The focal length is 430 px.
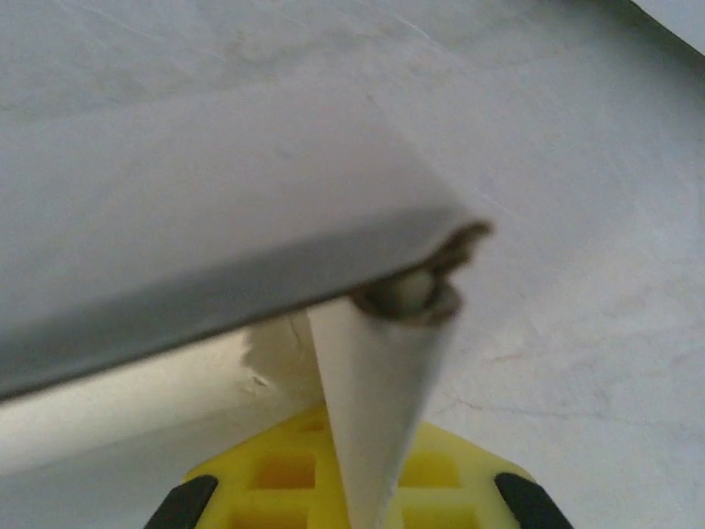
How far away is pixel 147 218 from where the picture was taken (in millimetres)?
109

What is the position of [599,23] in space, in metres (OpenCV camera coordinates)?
(0.087, -0.084, 0.148)

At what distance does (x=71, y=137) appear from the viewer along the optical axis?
10.9cm

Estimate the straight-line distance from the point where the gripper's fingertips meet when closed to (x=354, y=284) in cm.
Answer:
3.9

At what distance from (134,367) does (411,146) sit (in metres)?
0.104

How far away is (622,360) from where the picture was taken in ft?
0.527

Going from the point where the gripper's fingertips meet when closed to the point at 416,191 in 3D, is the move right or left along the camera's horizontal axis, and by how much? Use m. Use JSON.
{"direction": "right", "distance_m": 0.020}

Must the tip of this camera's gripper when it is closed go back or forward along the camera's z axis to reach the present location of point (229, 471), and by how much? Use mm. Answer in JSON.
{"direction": "back", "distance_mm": 28}

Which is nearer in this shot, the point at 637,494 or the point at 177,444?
the point at 177,444

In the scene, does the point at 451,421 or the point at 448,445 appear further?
the point at 451,421

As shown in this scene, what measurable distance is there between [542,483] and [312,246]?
12.3 centimetres

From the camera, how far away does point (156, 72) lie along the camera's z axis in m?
0.116

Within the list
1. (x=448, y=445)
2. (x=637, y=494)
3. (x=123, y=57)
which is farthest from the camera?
(x=637, y=494)

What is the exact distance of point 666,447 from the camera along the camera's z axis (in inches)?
6.66

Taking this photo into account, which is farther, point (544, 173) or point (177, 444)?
point (544, 173)

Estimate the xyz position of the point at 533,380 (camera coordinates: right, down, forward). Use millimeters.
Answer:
(66, 40, 152)

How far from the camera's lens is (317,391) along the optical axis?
0.437ft

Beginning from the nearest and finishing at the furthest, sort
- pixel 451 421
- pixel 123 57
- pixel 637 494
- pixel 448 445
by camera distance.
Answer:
pixel 448 445, pixel 123 57, pixel 451 421, pixel 637 494

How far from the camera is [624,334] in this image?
0.160 m

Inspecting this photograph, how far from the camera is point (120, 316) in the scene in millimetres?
101

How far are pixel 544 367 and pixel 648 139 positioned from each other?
0.091 metres

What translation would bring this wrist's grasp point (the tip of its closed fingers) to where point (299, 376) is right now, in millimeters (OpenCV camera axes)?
(-16, -2, 38)

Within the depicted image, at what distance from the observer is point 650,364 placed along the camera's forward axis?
0.538 feet

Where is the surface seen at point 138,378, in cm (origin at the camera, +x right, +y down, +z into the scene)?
(-5.8, 3.1, 12.0)

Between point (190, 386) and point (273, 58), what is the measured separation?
9.7 centimetres

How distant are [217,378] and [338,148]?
7.5 centimetres

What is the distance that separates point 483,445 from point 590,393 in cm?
4.6
